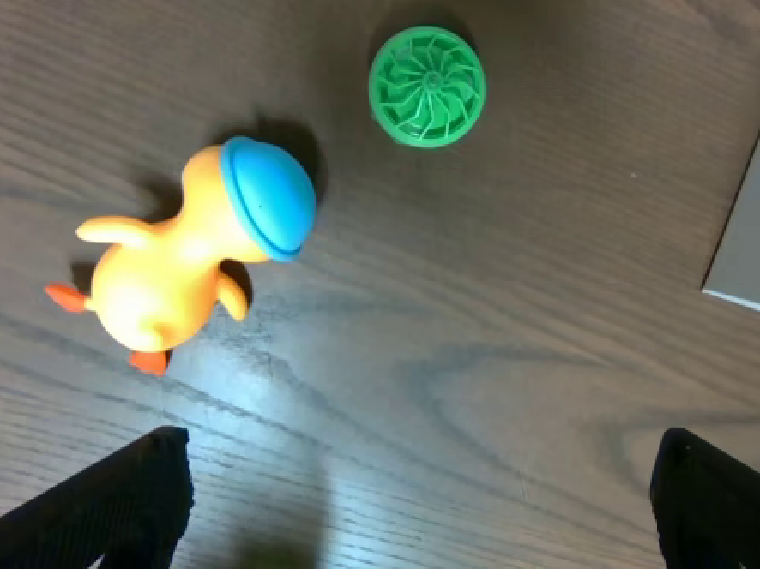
Calculate the distance from the toy seen at (244, 220) to the blue cap seen at (270, 191). Use mm. Answer: 15
The blue cap seen at (270, 191): how long? Use mm. Answer: 50
Would you mind estimating how wide the little green ridged wheel seen at (428, 79) is? Use mm. Answer: 50
